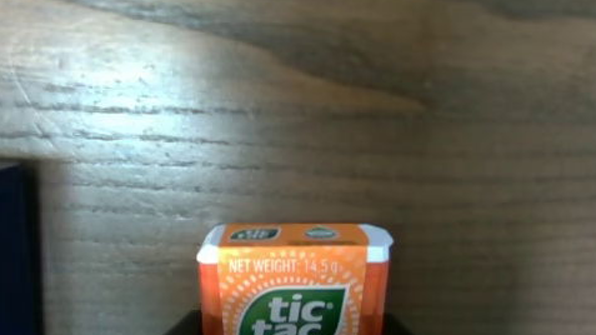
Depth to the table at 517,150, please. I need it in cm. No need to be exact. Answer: 10 cm
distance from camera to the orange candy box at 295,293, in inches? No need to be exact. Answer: 3 in
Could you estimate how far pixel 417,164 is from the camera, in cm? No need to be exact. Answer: 10 cm
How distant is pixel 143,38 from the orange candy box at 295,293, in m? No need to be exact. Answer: 0.06 m
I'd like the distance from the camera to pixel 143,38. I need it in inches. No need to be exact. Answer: 3 in
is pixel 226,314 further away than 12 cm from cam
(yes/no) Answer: No
